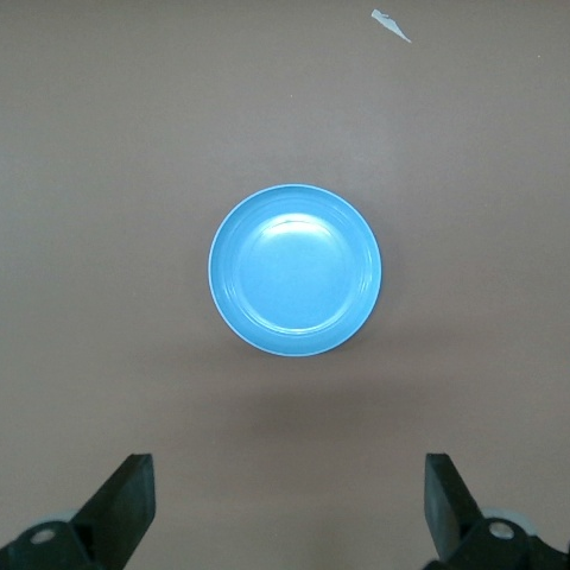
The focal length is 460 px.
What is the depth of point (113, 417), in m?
0.570
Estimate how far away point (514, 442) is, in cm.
57.1
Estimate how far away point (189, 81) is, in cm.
52.8
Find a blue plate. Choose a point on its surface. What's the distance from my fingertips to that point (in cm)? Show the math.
Where the fingertips would meet: at (290, 464), depth ≈ 16.4 cm
Blue plate: at (296, 264), depth ≈ 54.5 cm
Ahead = object depth − fingertip depth = 54.5 − 16.4 = 38.1 cm
Right of the fingertips ≈ -1.7 cm
Down from the fingertips ≈ -9.3 cm
Total distance = √(ahead² + right² + down²) = √(38.1² + (-1.7)² + (-9.3)²) = 39.3 cm
